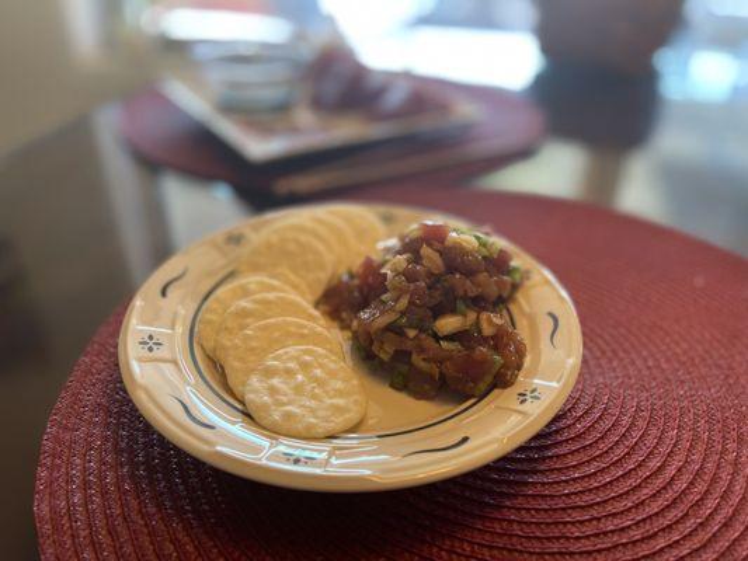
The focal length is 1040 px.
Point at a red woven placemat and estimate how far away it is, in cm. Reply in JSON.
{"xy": [221, 163], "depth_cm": 77.1}
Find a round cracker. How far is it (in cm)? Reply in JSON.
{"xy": [270, 344], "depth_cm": 49.8}
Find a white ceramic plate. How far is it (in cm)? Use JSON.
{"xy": [389, 417], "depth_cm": 48.2}
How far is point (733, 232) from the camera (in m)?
0.696
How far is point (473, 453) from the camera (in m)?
0.436
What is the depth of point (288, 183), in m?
0.730
